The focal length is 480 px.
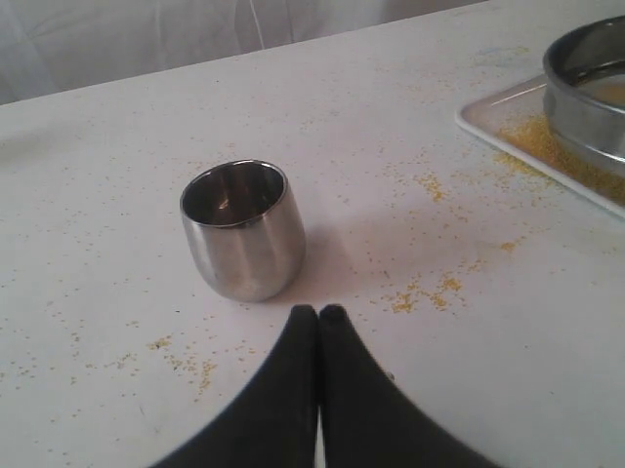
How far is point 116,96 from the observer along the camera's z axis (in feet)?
2.056

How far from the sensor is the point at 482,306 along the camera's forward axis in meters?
0.293

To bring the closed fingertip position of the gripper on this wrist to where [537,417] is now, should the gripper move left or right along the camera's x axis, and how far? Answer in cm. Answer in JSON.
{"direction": "right", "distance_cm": 11.0}

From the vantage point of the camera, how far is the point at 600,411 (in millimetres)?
237

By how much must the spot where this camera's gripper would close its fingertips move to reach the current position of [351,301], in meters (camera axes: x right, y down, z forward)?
(0.024, 0.025, 0.189)

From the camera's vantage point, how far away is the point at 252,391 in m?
0.079

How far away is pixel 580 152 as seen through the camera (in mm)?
340

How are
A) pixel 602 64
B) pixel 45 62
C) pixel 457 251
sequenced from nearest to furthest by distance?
pixel 457 251
pixel 602 64
pixel 45 62

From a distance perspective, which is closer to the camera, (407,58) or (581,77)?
(581,77)

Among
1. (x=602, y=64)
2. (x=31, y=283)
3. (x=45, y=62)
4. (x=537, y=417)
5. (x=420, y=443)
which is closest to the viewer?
(x=420, y=443)

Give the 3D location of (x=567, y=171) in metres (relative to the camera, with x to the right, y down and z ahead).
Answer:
(0.201, -0.033, 0.379)

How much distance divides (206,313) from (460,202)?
205 millimetres

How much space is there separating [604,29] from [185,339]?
0.433 metres

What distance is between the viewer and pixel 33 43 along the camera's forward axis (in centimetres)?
70.5

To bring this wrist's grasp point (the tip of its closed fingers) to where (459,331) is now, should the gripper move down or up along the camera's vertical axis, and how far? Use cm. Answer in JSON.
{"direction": "down", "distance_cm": 3.7}

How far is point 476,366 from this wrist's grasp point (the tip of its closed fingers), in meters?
0.177

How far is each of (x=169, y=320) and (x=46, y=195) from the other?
0.742 feet

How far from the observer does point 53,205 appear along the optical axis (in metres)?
0.442

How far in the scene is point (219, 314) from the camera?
316mm

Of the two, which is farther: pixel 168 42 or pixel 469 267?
pixel 168 42

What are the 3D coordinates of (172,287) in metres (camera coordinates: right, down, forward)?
(-0.098, 0.053, 0.342)

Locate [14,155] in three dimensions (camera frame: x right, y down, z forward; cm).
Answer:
(-32.5, -6.3, 53.2)

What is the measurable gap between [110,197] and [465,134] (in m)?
0.329

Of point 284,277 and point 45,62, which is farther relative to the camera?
point 45,62

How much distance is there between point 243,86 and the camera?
0.598 m

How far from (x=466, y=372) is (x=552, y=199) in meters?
0.168

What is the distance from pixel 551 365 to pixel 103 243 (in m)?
0.328
